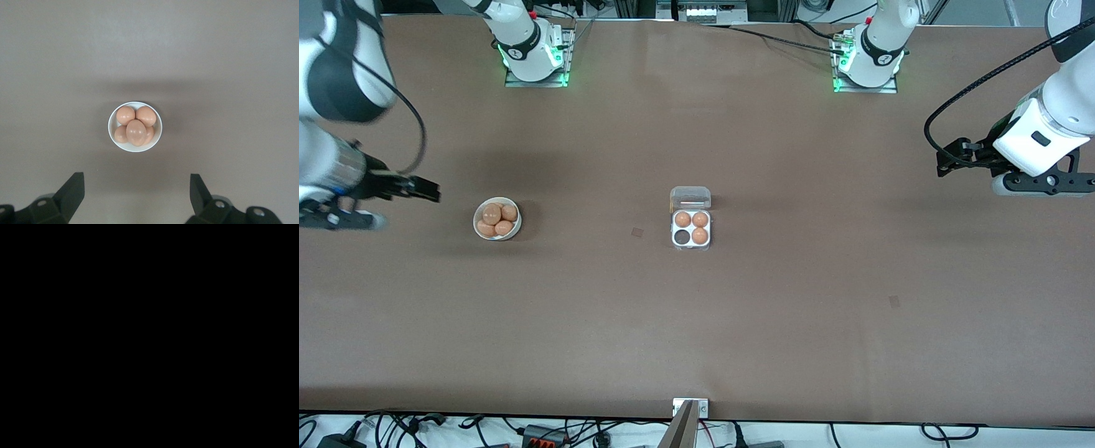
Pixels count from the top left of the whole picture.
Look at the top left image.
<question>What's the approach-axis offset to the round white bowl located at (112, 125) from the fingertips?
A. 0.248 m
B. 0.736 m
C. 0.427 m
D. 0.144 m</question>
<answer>A. 0.248 m</answer>
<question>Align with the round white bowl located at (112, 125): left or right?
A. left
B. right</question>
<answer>A. left</answer>
